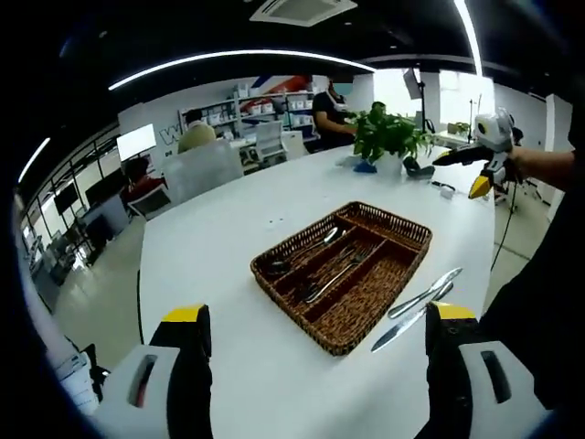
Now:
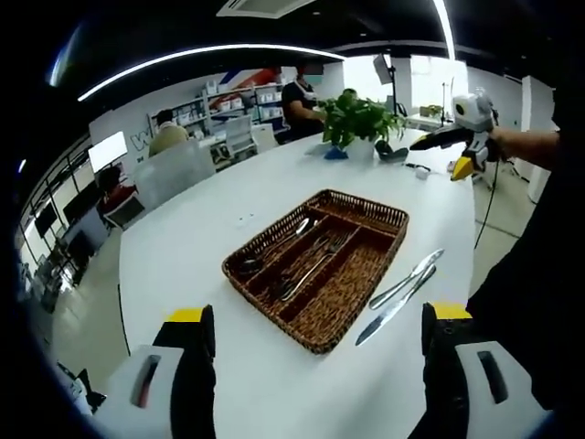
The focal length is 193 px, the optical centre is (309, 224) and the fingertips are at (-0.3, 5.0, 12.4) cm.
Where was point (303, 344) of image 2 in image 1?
[322, 345]
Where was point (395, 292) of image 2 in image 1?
[413, 304]
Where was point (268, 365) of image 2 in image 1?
[287, 362]
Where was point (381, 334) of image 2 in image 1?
[397, 343]
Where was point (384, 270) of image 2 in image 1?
[405, 282]
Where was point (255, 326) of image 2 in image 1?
[278, 324]
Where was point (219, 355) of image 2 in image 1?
[235, 349]
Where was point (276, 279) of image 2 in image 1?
[303, 281]
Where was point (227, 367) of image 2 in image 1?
[247, 360]
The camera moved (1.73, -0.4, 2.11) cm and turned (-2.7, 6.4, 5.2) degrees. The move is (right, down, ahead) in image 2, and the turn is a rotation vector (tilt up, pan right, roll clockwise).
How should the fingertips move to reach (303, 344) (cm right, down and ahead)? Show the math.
Match in image 1: (322, 345)
Lens distortion: significant, but it mostly cancels in the depth
Without the rotation = (322, 345) rotated by (2.7, -6.4, -5.2) degrees = (311, 332)
Parallax in y = 332 - 344 = -12 px
Pixels from centre = 332 - 224 = 108 px
Depth = (focal length * move down - pixels from centre * move ahead) / parallax = (193 * (-0.4) - 108 * 2.11) / (-12) = (-77.2 - 227.88) / (-12) = -305.08 / (-12) = 25.4 cm
Right of the camera ≈ -1.1 cm
Down from the camera ≈ 18.2 cm
Offset = (right, down, depth) - fingertips = (-1.1, 18.2, 25.4) - (-0.3, 5.0, 12.4) = (-0.8, 13.2, 13.0) cm
Is that point where the fingertips would close? no
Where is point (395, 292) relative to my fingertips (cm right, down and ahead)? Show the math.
Match in image 1: (413, 304)
Lens distortion: too large to triangulate
Estimated depth ≈ 31.0 cm
Right of the camera ≈ 15.4 cm
Down from the camera ≈ 12.2 cm
Offset = (right, down, depth) - fingertips = (15.4, 12.2, 31.0) - (-0.3, 5.0, 12.4) = (15.7, 7.2, 18.6) cm
Is that point where the fingertips would close? no
